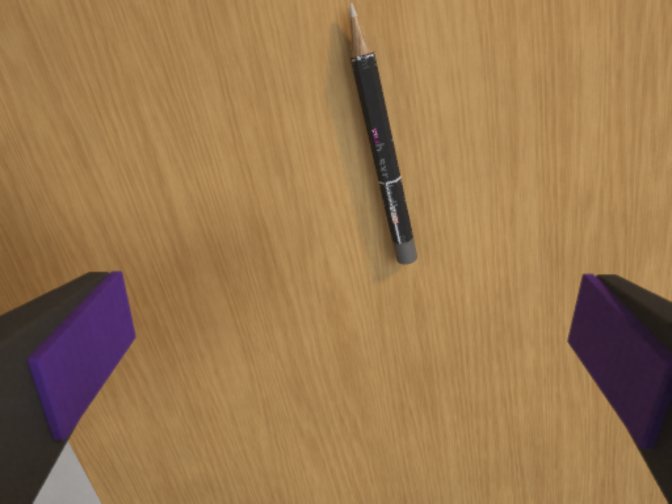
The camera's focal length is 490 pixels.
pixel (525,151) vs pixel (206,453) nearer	pixel (525,151)
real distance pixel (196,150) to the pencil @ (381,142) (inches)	3.5
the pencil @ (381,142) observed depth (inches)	8.7
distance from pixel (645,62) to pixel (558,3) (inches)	1.8
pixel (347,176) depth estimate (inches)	9.4
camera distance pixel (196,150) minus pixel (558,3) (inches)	1.3
